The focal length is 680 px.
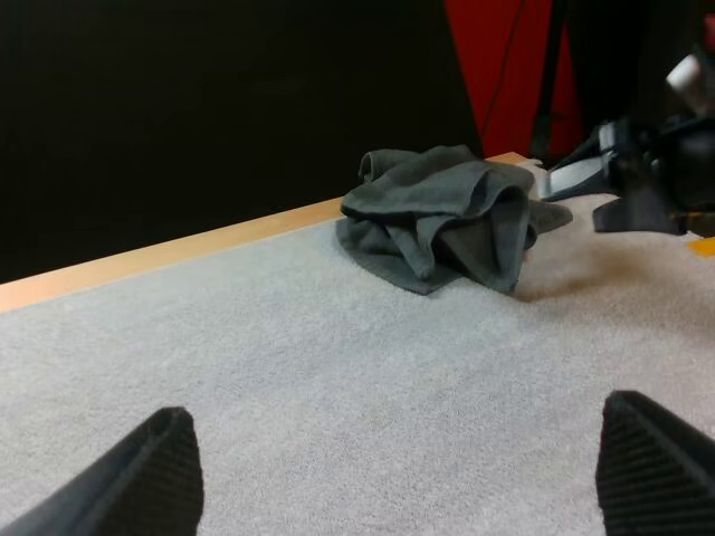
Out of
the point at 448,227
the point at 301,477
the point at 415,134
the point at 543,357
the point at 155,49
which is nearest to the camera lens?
the point at 301,477

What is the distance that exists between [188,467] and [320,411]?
44.4cm

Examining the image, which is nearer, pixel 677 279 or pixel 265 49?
pixel 677 279

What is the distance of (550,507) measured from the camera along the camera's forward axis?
45.4cm

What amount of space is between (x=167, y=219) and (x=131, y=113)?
0.188 metres

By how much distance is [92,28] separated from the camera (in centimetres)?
100.2

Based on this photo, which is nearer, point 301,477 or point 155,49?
point 301,477

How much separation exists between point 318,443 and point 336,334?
0.441ft

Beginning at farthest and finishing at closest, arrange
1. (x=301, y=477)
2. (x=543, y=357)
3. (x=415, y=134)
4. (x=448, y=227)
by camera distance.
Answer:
(x=415, y=134) > (x=448, y=227) > (x=543, y=357) > (x=301, y=477)

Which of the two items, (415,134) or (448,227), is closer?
(448,227)

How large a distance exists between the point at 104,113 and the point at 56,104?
0.224 ft

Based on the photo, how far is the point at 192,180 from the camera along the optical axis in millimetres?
1170

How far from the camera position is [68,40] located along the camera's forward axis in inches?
39.39

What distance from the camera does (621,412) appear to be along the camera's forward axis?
0.094 metres

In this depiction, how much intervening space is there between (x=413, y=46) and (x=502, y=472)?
2.997 feet

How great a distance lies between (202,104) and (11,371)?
64.7 centimetres

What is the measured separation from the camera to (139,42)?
103.7cm

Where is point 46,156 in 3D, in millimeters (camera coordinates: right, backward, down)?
(-503, -1059, -191)

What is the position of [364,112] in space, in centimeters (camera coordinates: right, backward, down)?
(-1.3, -123.4, -30.4)

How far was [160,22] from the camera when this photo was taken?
40.73 inches

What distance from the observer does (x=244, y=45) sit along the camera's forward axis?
1.094 m

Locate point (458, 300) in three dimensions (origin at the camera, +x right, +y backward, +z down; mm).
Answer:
(84, -663, 20)

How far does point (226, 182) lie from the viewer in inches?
47.00
